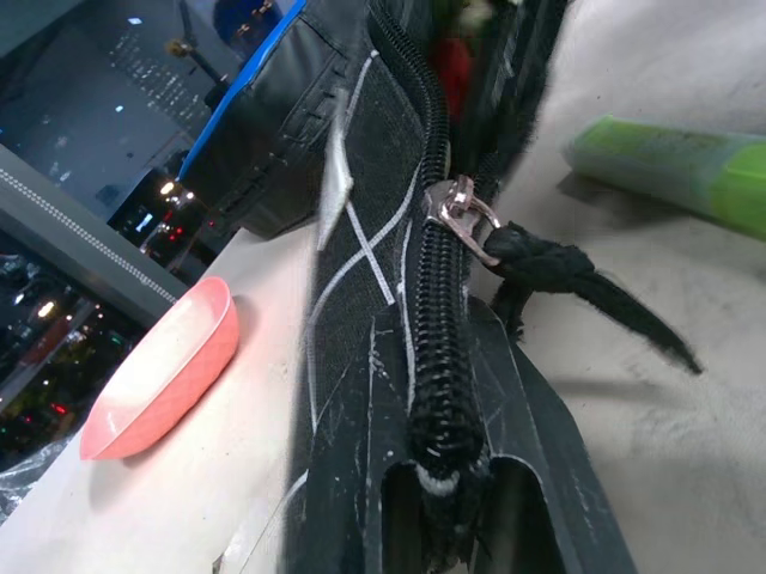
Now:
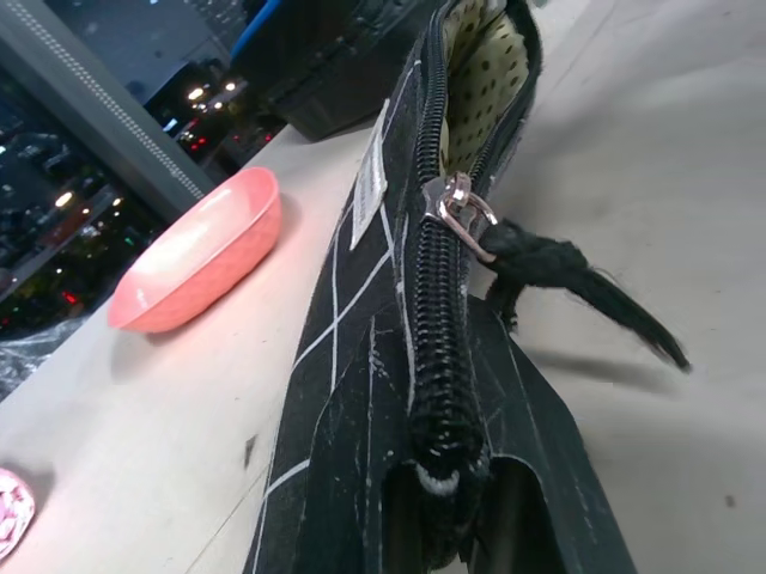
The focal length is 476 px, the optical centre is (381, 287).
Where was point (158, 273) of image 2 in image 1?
[127, 395]
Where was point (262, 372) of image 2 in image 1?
[225, 490]
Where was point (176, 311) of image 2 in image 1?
[147, 432]
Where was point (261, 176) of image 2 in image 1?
[216, 286]
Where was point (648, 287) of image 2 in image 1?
hidden
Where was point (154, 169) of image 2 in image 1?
[125, 279]
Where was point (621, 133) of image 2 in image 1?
hidden
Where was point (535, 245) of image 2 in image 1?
on the gripper
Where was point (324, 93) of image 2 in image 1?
[268, 199]
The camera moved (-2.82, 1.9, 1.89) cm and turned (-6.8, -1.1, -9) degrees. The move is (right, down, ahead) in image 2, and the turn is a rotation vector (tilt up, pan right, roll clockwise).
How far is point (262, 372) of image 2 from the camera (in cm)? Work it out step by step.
In image 1: (225, 490)
Lens distortion: small
Without the rotation = (225, 490) rotated by (6.8, 1.1, 9) degrees = (217, 401)
Disparity in x = 217 - 262 = -45 px
Pixels from centre = 217 - 381 = -164 px
Depth = (focal length · move right - pixels from centre · move ahead) / disparity = (476 · (-2.82) - (-164) · 1.89) / (-45) = (-1342.32 - (-309.96)) / (-45) = -1032.36 / (-45) = 22.9 cm
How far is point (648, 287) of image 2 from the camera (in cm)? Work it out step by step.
In image 1: hidden, so can't triangulate
Estimated depth ≈ 12.7 cm
